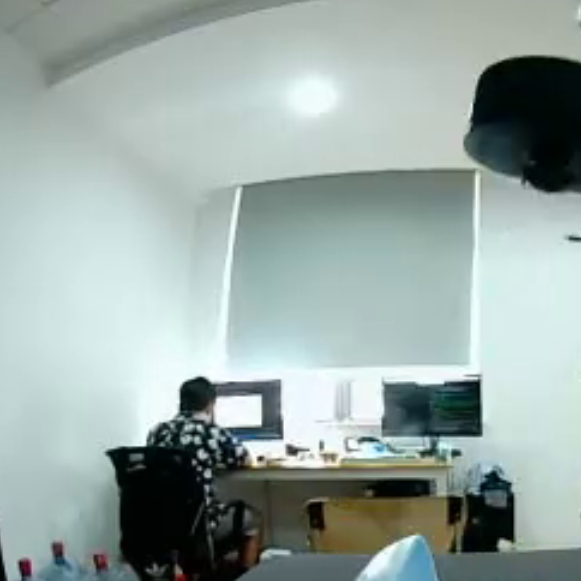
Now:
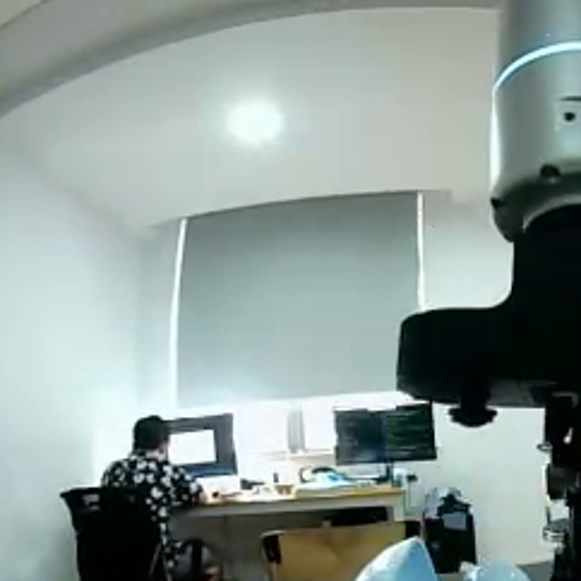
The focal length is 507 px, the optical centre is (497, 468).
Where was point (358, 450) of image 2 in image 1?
[405, 422]
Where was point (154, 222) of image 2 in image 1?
[208, 189]
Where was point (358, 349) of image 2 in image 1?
[410, 322]
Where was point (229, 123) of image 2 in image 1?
[285, 96]
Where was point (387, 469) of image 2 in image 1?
[433, 443]
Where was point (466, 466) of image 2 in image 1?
[511, 445]
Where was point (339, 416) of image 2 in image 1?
[388, 388]
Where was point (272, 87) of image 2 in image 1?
[330, 62]
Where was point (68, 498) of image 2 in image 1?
[113, 455]
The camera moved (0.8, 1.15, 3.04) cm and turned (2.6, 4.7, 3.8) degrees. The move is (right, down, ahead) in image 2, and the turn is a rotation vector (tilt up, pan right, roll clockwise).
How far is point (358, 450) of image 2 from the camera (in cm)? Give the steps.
Same point in image 1: (405, 422)
Lens distortion: small
Without the rotation = (405, 422) rotated by (-2.6, -4.7, -3.8) degrees = (359, 452)
Disparity in y = 452 - 450 = 2 px, too small to triangulate
Depth ≈ 264.2 cm
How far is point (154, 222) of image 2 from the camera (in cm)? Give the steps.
Same point in image 1: (208, 189)
Lens distortion: too large to triangulate
Depth ≈ 242.5 cm
